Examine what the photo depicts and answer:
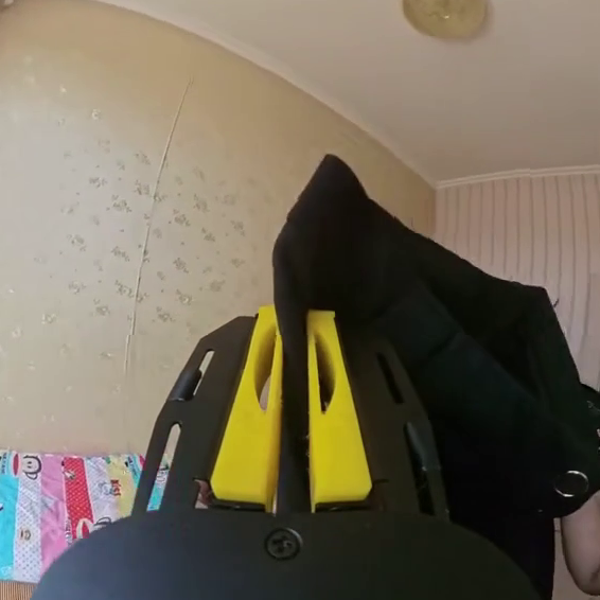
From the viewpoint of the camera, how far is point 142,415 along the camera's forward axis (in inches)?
50.08

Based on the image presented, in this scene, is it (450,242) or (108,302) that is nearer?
(108,302)

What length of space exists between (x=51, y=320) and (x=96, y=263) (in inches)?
12.53

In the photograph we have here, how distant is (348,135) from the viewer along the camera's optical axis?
2058 mm

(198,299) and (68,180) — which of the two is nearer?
(68,180)

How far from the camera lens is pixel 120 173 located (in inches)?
44.54

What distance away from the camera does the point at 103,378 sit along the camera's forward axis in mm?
1149

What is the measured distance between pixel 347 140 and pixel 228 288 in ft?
4.74

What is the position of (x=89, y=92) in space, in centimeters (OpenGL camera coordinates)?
(-96.3, 96.7, -97.0)

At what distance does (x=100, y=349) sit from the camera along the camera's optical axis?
1136 mm

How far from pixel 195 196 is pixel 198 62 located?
0.80 meters

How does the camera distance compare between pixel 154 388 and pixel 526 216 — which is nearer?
pixel 154 388

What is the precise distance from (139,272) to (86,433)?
0.80 m

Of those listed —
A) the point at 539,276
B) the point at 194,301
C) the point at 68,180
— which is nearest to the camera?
the point at 68,180

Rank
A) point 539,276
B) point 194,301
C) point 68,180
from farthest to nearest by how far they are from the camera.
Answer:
point 539,276
point 194,301
point 68,180

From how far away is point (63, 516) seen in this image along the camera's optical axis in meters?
0.78

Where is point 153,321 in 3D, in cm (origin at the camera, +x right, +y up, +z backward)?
(-68.6, -9.8, -129.3)

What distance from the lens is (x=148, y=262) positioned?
1259 millimetres

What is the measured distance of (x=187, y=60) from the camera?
1.23 metres

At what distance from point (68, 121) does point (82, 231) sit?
52.5 centimetres

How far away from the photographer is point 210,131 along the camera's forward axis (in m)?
1.39

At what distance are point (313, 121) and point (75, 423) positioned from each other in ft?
7.34

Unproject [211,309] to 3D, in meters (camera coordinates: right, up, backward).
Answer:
(-0.454, -0.045, -1.489)
